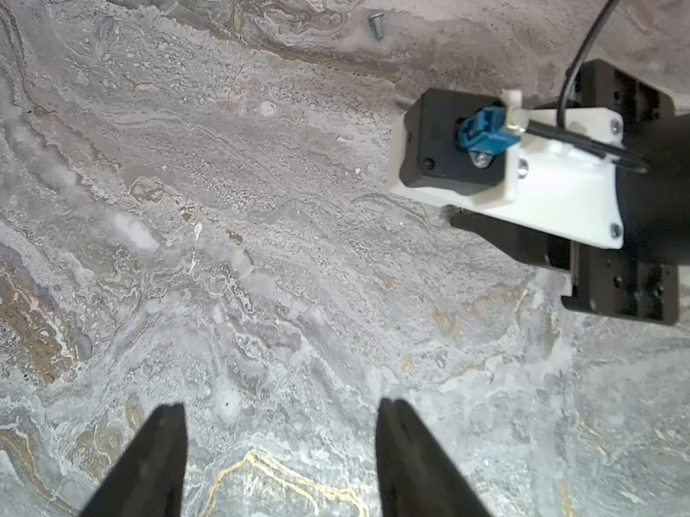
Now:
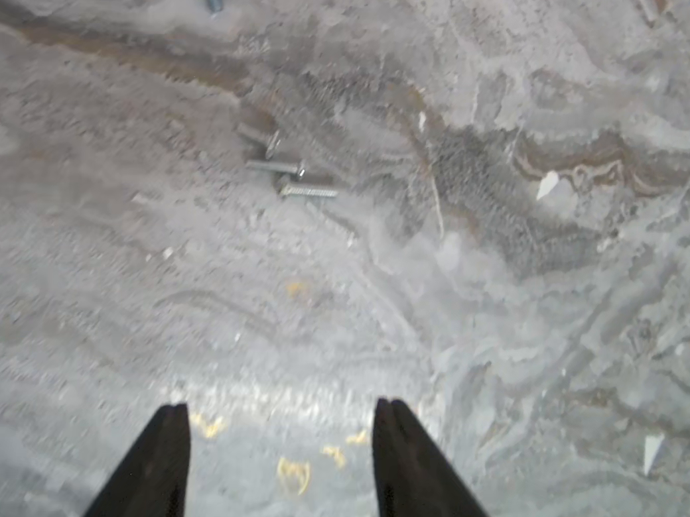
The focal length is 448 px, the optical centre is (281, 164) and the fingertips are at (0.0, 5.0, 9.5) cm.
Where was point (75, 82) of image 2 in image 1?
[306, 78]
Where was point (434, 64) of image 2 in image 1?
[507, 61]
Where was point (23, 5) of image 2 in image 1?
[280, 41]
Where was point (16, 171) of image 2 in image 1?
[275, 125]
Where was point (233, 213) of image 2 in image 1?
[394, 147]
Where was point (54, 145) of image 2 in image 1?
[294, 110]
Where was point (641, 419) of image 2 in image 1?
out of view
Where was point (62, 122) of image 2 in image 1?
[299, 98]
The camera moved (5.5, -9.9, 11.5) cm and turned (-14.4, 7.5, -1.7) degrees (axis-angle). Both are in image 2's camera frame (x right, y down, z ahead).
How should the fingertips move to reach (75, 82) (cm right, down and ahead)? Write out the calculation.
Same point in image 1: (306, 78)
Lens distortion: small
Corrected for the turn = (306, 78) rotated by (14.4, -7.5, 1.7) degrees = (251, -48)
Parallax in x = 251 - 75 = 176 px
Pixels from centre = 251 - 281 = -30 px
Depth = (focal length * move right - pixels from centre * move ahead) / parallax = (448 * 5.5 - (-30) * 11.5) / 176 = (2464 - (-345)) / 176 = 2809 / 176 = 16.0 cm
Right of the camera: about -7.3 cm
Down from the camera: about -2.7 cm
Offset = (right, down, depth) - fingertips = (-7.3, -2.7, 16.0) - (0.0, 5.0, 9.5) = (-7.3, -7.7, 6.5) cm
Would closing now pinch that exact spot? no
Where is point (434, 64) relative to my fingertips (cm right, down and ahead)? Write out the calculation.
Same point in image 1: (507, 61)
Lens distortion: small
Corrected for the turn = (507, 61) rotated by (14.4, -7.5, 1.7) degrees = (459, -51)
Parallax in y = -51 - 64 = -115 px
Pixels from centre = -51 - 164 = -215 px
Depth = (focal length * move down - pixels from centre * move ahead) / parallax = (448 * (-9.9) - (-215) * 11.5) / (-115) = (-4435.2 - (-2472.5)) / (-115) = -1962.7 / (-115) = 17.1 cm
Right of the camera: about 5.9 cm
Down from the camera: about -3.6 cm
Offset = (right, down, depth) - fingertips = (5.9, -3.6, 17.1) - (0.0, 5.0, 9.5) = (5.9, -8.6, 7.6) cm
Would closing now pinch that exact spot? no
